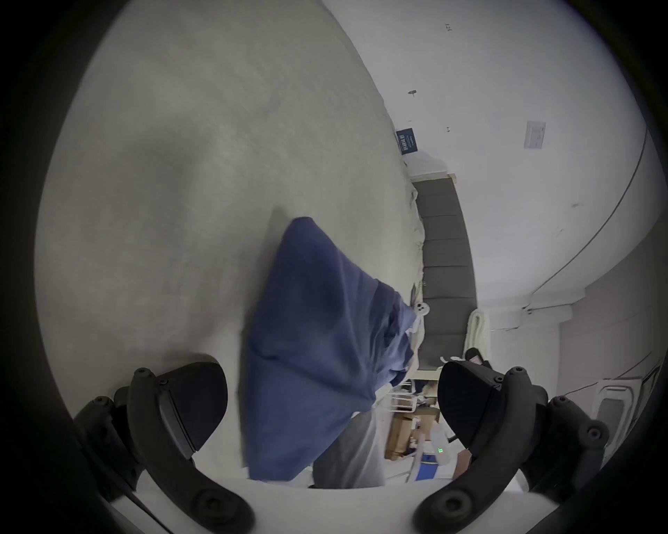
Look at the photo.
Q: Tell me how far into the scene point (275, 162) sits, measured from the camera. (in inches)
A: I'd say 4.7in.
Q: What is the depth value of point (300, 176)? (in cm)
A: I'd say 14.5cm.
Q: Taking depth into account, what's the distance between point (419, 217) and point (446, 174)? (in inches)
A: Roughly 18.5in.
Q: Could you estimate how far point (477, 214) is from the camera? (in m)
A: Its depth is about 1.416m.
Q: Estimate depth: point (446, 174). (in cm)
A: The depth is 108.8cm.
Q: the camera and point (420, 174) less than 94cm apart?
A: No.
